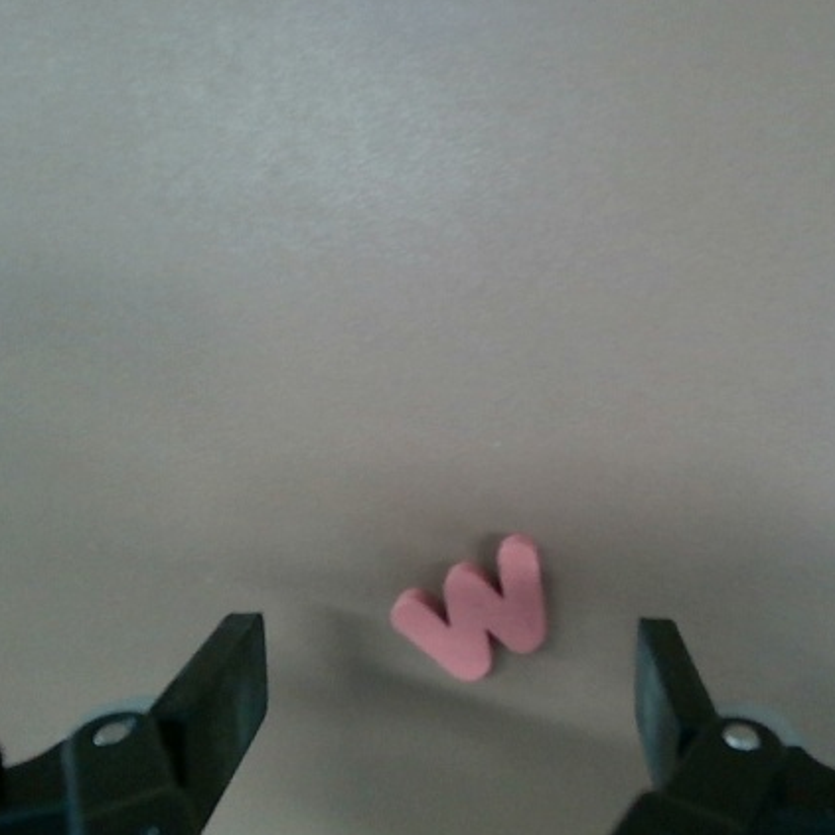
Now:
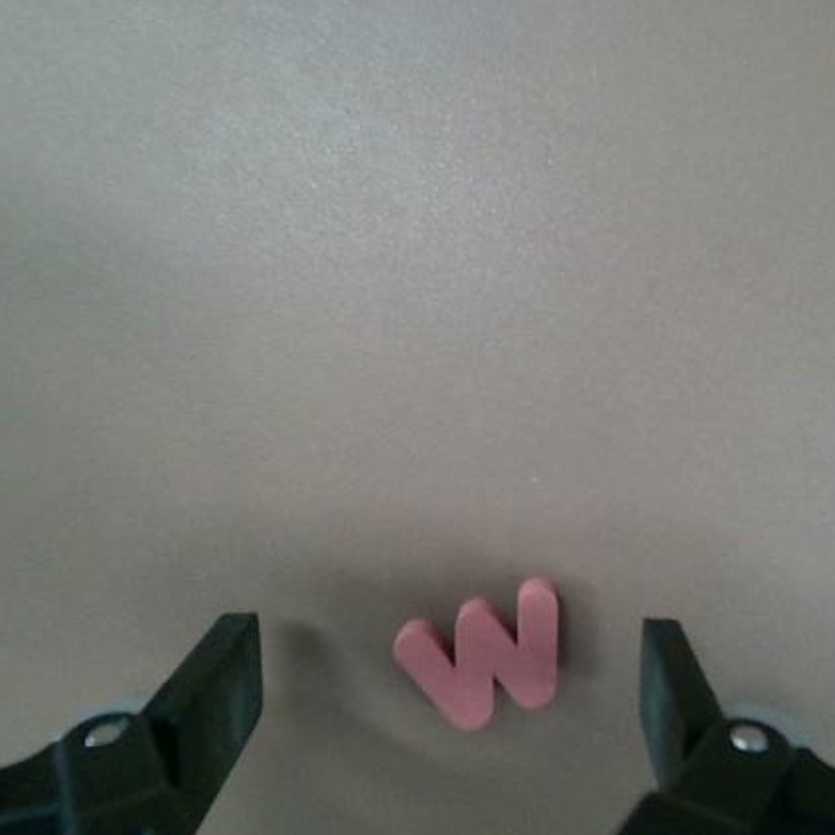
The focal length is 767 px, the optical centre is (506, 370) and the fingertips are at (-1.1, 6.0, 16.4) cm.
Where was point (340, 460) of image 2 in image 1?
[317, 455]
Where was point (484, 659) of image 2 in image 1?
[475, 616]
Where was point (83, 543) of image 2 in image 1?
[96, 568]
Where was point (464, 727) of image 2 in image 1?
[465, 678]
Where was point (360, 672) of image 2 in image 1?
[363, 639]
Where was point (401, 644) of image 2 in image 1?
[398, 613]
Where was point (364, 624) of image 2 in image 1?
[362, 597]
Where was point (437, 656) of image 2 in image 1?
[432, 619]
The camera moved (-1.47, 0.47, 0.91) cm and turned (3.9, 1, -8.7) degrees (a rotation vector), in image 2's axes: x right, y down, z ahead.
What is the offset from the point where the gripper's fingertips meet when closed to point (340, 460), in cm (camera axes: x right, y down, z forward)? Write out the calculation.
In image 1: (317, 455)
Lens distortion: small
With the camera's turn undone = (317, 455) rotated by (-3.9, -1, 8.7) degrees = (286, 478)
Disparity in x = 286 - 340 = -54 px
Pixels from centre = 286 - 506 = -220 px
Depth = (focal length × move right - pixels from centre × move ahead) / disparity = (767 × (-1.47) - (-220) × 0.91) / (-54) = (-1127.49 - (-200.2)) / (-54) = -927.29 / (-54) = 17.2 cm
Right of the camera = (x - centre x) × depth / focal length = (340 - 506) × 17.2 / 767 = -3.7 cm
Down from the camera = (y - centre y) × depth / focal length = (460 - 370) × 17.2 / 767 = 2.0 cm
From the fingertips = (right, down, depth) - fingertips = (-3.7, 2.0, 17.2) - (-1.1, 6.0, 16.4) = (-2.6, -4.0, 0.8) cm
Would the fingertips close on that exact spot? no
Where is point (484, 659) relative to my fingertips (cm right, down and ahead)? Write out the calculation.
In image 1: (475, 616)
Lens distortion: small
With the camera's turn undone = (475, 616) rotated by (-3.9, -1, 8.7) degrees = (419, 666)
Disparity in x = 419 - 484 = -65 px
Pixels from centre = 419 - 506 = -87 px
Depth = (focal length × move right - pixels from centre × move ahead) / disparity = (767 × (-1.47) - (-87) × 0.91) / (-65) = (-1127.49 - (-79.17)) / (-65) = -1048.32 / (-65) = 16.1 cm
Right of the camera = (x - centre x) × depth / focal length = (484 - 506) × 16.1 / 767 = -0.5 cm
Down from the camera = (y - centre y) × depth / focal length = (659 - 370) × 16.1 / 767 = 6.1 cm
From the fingertips = (right, down, depth) - fingertips = (-0.5, 6.1, 16.1) - (-1.1, 6.0, 16.4) = (0.6, 0.1, -0.3) cm
Would the fingertips close on that exact spot? yes
